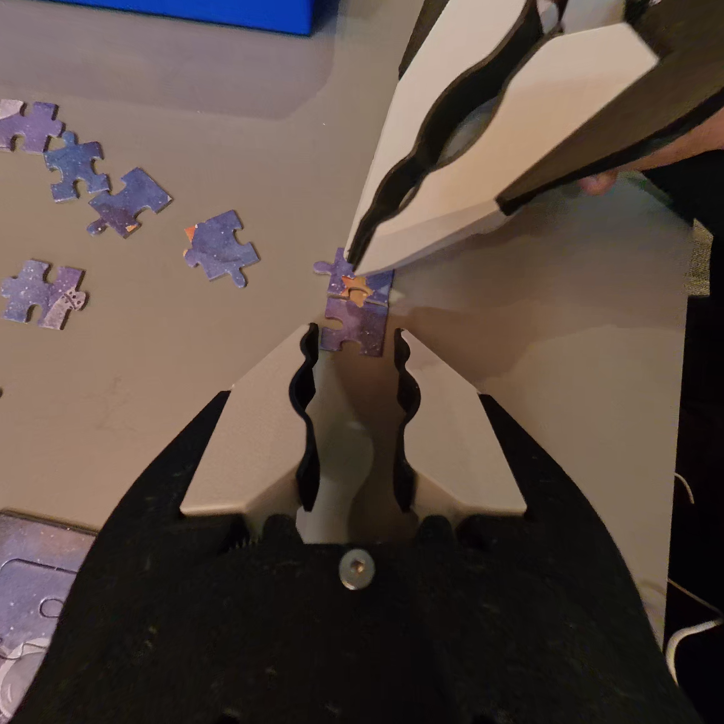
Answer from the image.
(1) The tan table @ <196, 391>: more than 0.19m from the lens or not? Answer yes or no.
Solution: no
(2) depth of the blue box @ <196, 11>
(Unit: m) Number only.
Solution: 0.175
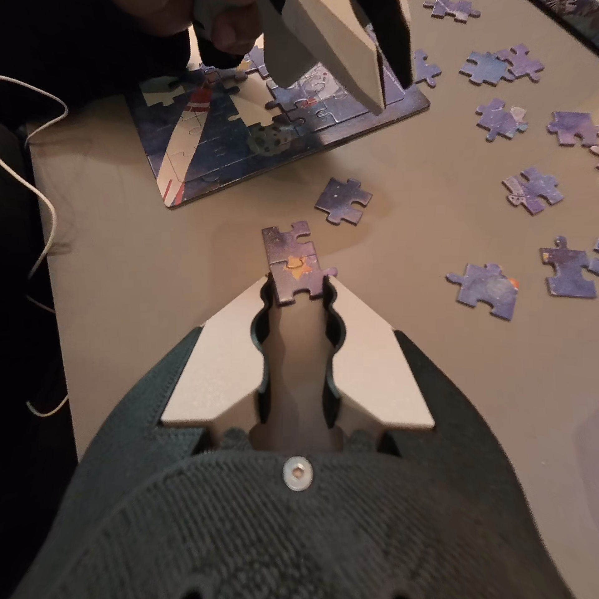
(3) The point at <213, 284>: more than 0.1m from the lens or not? Answer yes or no.
Solution: yes
(4) depth of the partly filled puzzle board @ <226, 162>
(Unit: m) Number only.
Solution: 0.184
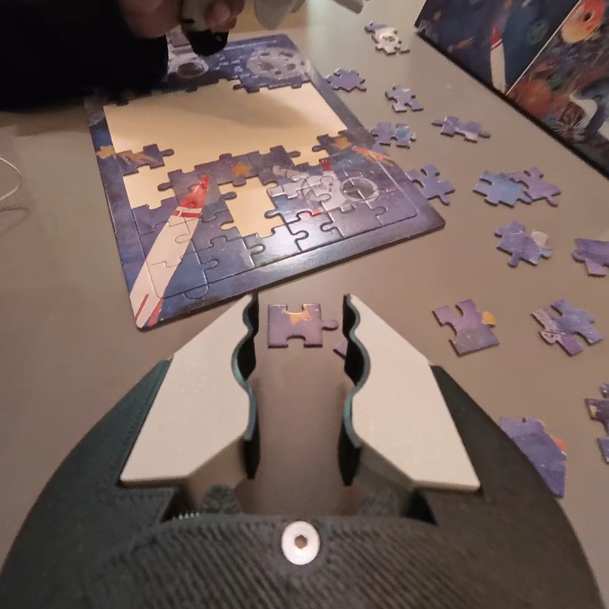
(5) The board @ <291, 241>: more than 0.13m from the lens or not? Answer yes or no.
Solution: yes
(6) depth of the point at <470, 223>
(Unit: m) Number only.
Solution: 0.234
